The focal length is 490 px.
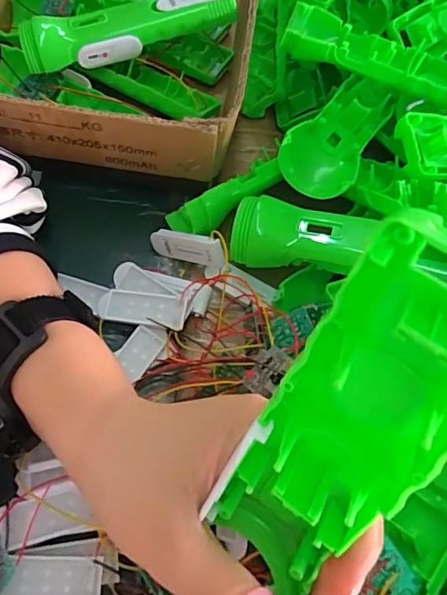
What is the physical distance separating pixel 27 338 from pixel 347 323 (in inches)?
6.07

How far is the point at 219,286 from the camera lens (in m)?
0.329

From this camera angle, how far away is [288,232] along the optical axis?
30.2cm

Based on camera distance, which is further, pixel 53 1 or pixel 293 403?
pixel 53 1

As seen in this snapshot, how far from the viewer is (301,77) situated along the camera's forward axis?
1.364 feet

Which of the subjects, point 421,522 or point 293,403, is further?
point 421,522

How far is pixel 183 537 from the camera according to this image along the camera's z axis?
173 mm

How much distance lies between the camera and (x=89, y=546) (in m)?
0.265

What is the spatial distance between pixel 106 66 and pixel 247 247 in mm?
185

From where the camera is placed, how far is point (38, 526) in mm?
262

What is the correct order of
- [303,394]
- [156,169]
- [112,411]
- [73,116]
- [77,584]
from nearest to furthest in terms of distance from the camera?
[303,394]
[112,411]
[77,584]
[73,116]
[156,169]

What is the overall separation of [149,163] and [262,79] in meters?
0.137

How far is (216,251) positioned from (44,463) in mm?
152

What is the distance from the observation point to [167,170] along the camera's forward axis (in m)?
0.332

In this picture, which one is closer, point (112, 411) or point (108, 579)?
point (112, 411)

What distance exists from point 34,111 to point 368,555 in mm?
279

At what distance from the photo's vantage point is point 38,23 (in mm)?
325

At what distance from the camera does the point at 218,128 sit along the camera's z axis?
28.6 cm

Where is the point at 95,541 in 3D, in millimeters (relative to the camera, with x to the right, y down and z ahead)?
(-66, 120, 267)

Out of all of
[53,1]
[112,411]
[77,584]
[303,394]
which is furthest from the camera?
[53,1]

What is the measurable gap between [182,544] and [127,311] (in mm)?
159

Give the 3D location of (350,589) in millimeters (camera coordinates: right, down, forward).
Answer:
(37, 84, 165)

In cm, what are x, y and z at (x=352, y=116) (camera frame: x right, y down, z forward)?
(9.2, -13.0, 34.2)
